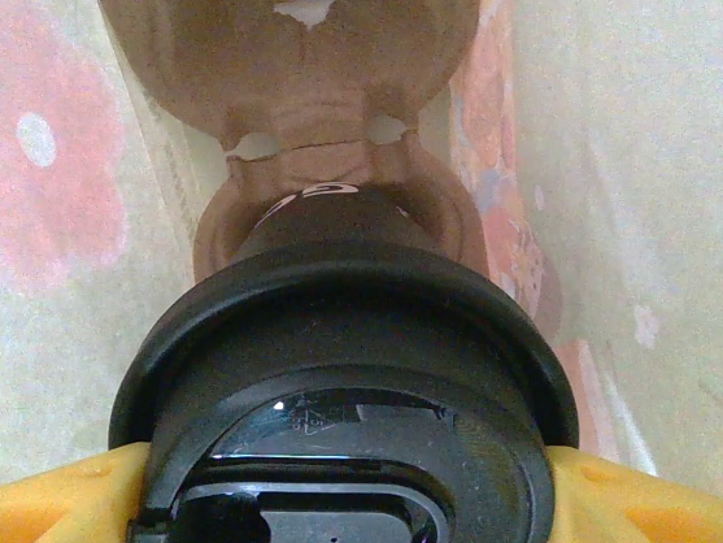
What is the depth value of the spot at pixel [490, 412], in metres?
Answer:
0.072 m from the camera.
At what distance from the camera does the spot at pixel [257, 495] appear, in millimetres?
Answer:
Close to 74 mm.
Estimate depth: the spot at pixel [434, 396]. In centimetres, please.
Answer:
The camera is 7.0 cm from the spot at pixel [434, 396].
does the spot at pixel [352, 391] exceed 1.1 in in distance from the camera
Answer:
Yes.
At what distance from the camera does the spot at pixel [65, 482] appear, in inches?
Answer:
Looks like 2.9 in.
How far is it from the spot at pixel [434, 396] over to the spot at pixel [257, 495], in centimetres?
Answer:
It comes to 3.0 cm.
